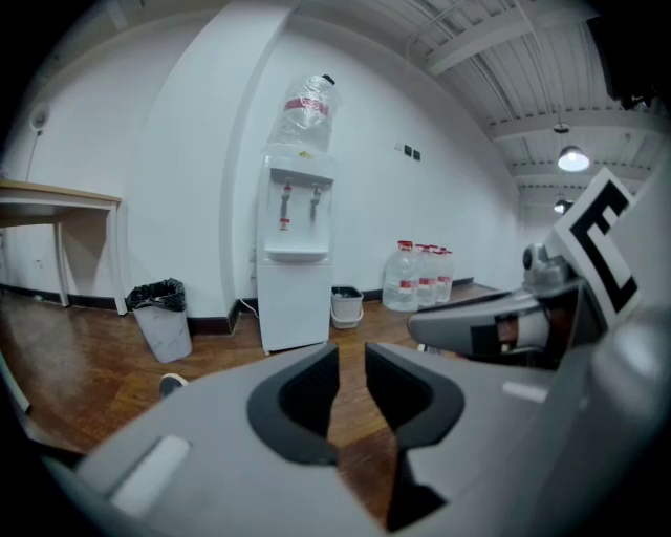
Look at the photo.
> Along the viewing direction, how far away is the spot at (x=349, y=267)? [centimeters]
About 112.8 centimeters
> Distance from camera: which is greater, the spot at (x=363, y=175) or the spot at (x=330, y=168)?
The spot at (x=363, y=175)
> Verify: the spot at (x=455, y=275) has smaller depth from the camera than the spot at (x=418, y=245).
No
> Is the spot at (x=449, y=154) at a shallower depth than the spot at (x=285, y=317)?
No
> Find the distance between the spot at (x=285, y=317) and the spot at (x=455, y=275). [centimeters]
About 213.7 centimeters
